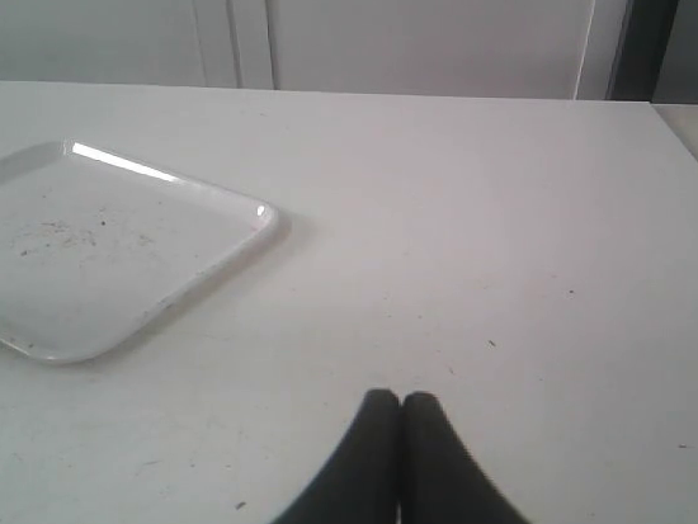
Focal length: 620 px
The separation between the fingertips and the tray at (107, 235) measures 393 mm.
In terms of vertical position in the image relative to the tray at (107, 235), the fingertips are further down.
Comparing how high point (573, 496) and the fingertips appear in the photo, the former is lower.
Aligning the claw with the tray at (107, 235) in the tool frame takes 204 mm left and 59 mm down.
